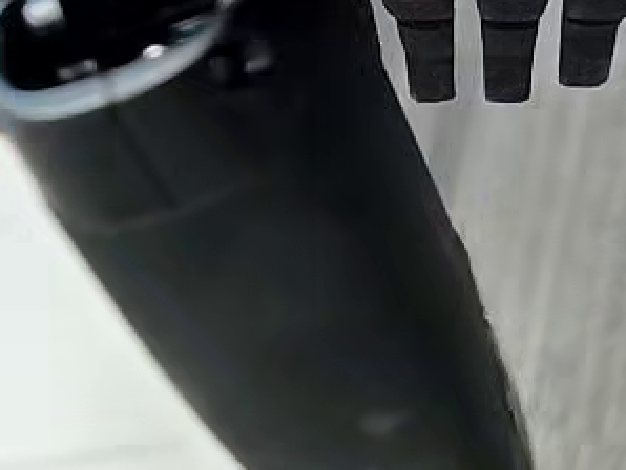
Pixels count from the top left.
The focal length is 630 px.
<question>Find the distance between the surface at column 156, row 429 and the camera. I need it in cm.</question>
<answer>98.4</answer>
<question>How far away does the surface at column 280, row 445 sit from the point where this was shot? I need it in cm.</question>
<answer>6.9</answer>
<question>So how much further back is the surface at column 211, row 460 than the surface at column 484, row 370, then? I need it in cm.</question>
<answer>96.5</answer>
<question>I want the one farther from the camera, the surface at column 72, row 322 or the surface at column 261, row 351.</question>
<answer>surface at column 72, row 322</answer>
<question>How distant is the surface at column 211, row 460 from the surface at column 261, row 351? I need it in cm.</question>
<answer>103.4</answer>
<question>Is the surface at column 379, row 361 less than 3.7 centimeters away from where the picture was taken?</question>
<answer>No.</answer>
